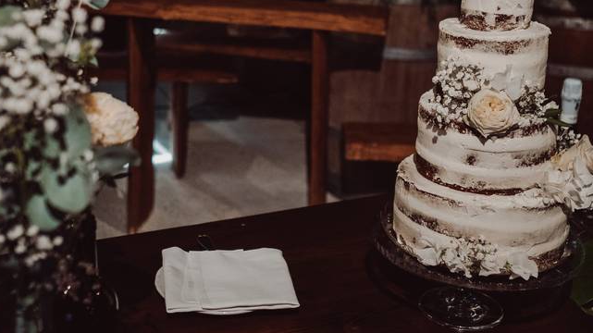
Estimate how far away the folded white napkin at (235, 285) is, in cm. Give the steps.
Opposite edges: (154, 280), (293, 282)
Physical size ≈ 29.2 cm
Apparent size = sqrt((293 - 154)^2 + (282 - 280)^2) = 139 px
Focal length ≈ 750 px
Distance = focal length * physical size / apparent size = 750 * 29.2 / 139 = 157.6 cm
